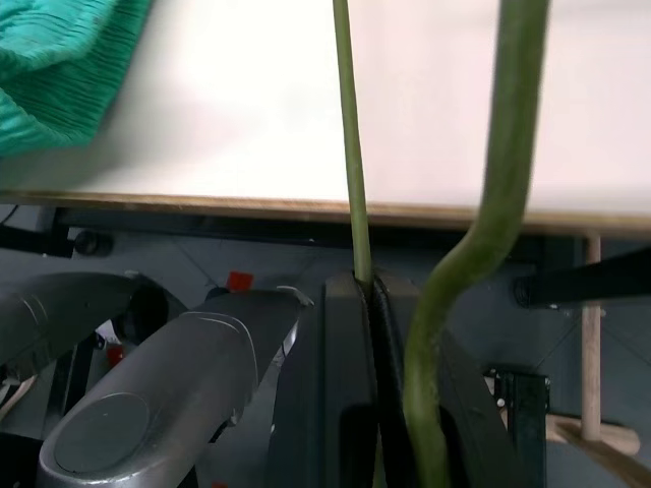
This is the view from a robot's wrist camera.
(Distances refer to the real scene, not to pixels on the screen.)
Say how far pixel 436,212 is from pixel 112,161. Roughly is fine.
The distance is about 14 cm.
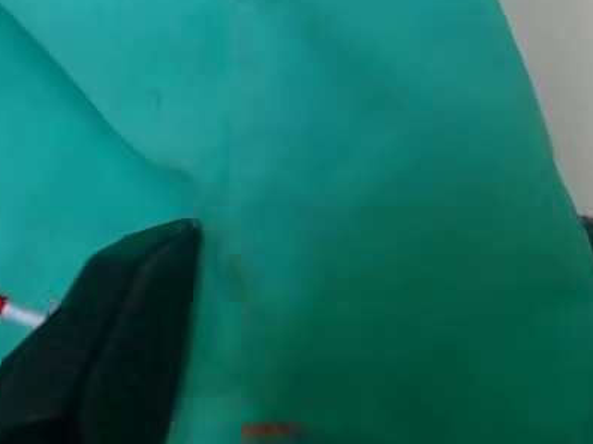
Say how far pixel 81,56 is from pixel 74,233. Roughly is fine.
The distance is about 3 cm.
